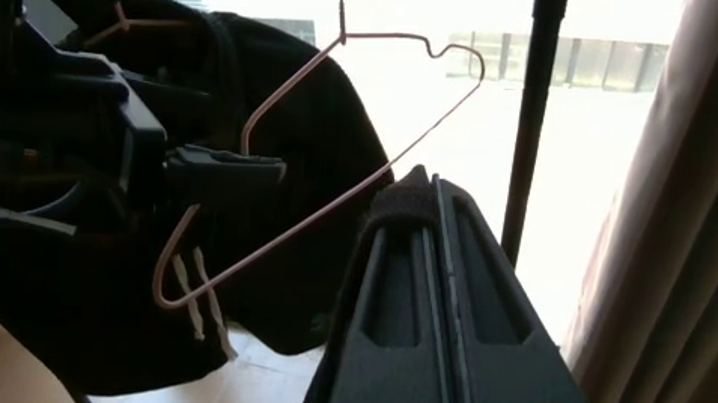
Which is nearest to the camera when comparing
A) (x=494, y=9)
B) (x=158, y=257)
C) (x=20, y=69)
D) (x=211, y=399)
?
(x=20, y=69)

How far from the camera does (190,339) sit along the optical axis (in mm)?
595

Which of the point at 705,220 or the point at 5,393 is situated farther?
the point at 5,393

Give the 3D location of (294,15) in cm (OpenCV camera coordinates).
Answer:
(-13.0, -38.3, 102.5)

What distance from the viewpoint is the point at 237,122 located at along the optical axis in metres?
0.53

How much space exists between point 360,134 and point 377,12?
0.41 m

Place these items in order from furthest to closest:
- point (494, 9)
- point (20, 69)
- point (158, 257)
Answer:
1. point (494, 9)
2. point (158, 257)
3. point (20, 69)

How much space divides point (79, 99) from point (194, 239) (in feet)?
0.88

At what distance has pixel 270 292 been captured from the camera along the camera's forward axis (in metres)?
0.69

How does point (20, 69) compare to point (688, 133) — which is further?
point (688, 133)

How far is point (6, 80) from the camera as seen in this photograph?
260mm

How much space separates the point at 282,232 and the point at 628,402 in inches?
31.91

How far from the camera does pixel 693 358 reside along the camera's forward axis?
82.9 centimetres

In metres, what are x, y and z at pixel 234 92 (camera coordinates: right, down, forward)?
(-0.130, -0.115, 0.529)

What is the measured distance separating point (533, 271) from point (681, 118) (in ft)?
2.05

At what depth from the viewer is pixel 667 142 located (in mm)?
671

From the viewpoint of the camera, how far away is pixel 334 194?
2.227 feet

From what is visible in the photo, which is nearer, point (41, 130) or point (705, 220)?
point (41, 130)

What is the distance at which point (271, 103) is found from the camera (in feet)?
1.88

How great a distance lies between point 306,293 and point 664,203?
1.848 feet

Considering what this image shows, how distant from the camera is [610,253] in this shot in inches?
30.76

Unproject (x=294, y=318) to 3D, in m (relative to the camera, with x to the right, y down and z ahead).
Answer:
(-0.094, 0.173, 0.727)

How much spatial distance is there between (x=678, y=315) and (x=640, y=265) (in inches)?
4.70
